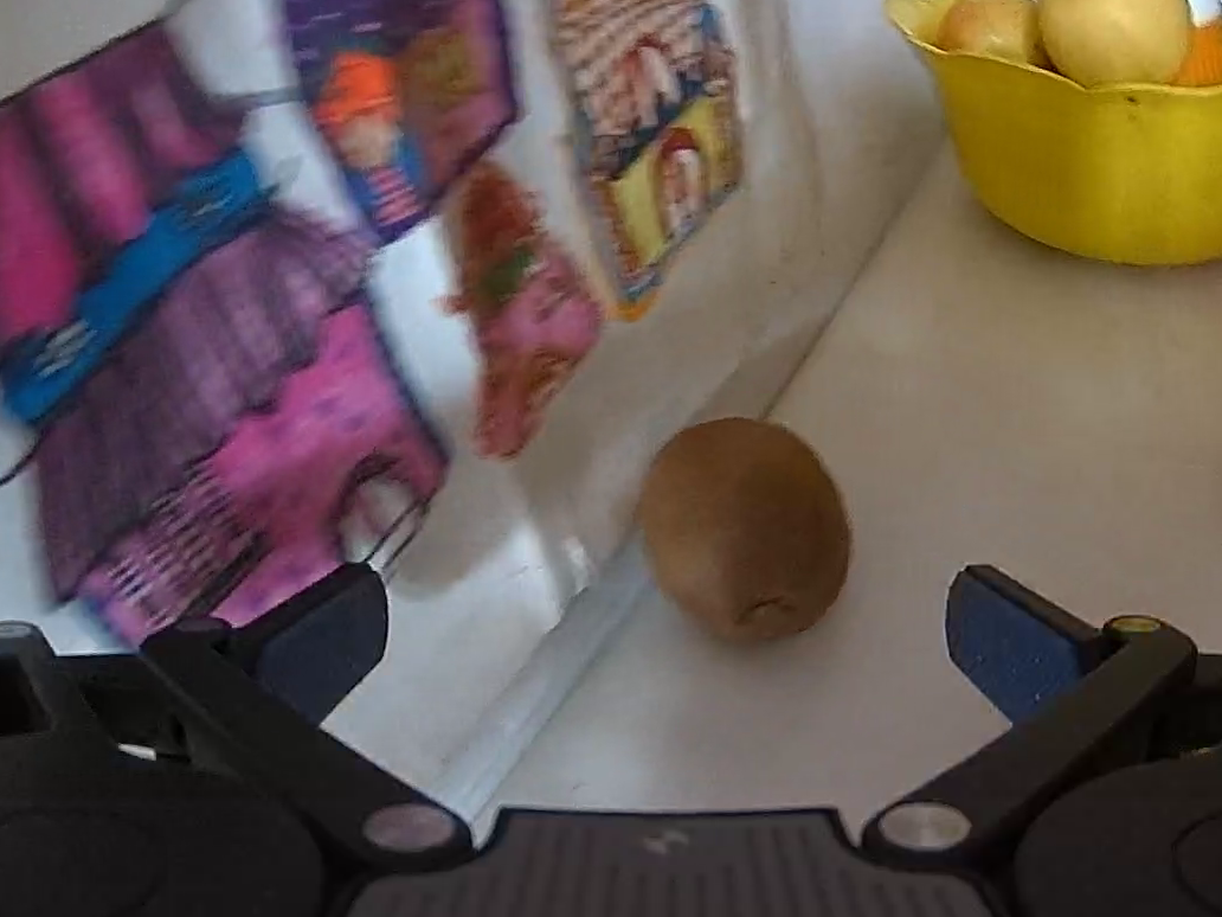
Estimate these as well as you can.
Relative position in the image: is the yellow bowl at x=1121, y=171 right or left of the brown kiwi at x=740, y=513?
right
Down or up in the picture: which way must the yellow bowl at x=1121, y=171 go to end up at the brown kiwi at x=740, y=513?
down
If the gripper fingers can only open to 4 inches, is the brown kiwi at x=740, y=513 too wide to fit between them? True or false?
false
